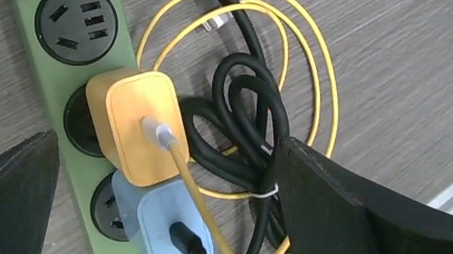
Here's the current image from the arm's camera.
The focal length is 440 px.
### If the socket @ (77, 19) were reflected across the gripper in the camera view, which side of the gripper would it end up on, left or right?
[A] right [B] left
A

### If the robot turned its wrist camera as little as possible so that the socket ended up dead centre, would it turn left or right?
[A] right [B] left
B

